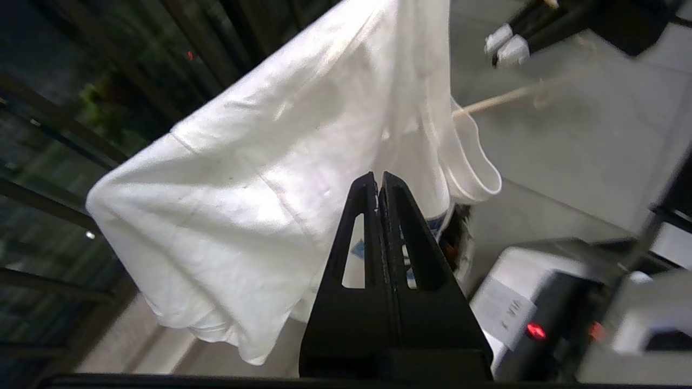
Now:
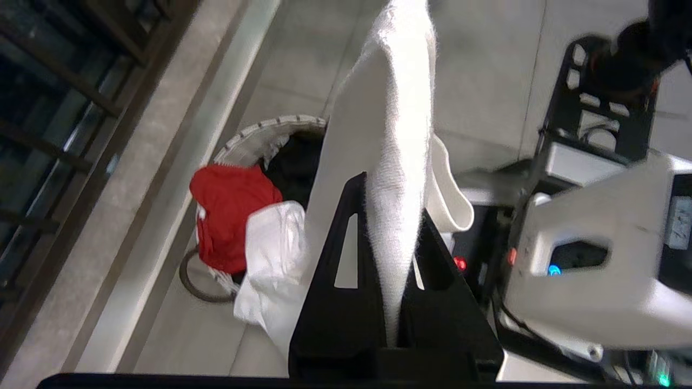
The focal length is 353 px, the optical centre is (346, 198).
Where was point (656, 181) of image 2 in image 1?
out of view
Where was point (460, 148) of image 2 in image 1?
[561, 217]
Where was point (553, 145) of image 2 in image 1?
[664, 225]
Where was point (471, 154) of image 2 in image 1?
[573, 225]
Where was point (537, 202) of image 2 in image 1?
[635, 280]
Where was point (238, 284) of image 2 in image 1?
hidden
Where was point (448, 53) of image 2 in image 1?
[563, 119]
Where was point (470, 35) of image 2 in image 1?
[591, 104]
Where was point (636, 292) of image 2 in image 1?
out of view
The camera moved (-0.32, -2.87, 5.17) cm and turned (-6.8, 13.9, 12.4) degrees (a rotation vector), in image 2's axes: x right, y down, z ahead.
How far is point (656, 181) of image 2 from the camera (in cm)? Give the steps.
In image 1: out of view, so can't triangulate
Depth by eye: about 29.7 cm
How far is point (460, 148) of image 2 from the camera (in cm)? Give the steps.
In image 1: (561, 217)
Lens distortion: small
With the camera's turn undone = (561, 217) rotated by (6.8, -13.9, -12.4) degrees = (453, 142)
Shift in x = 453 - 460 = -7 px, too small to triangulate
Depth by eye: about 106.1 cm
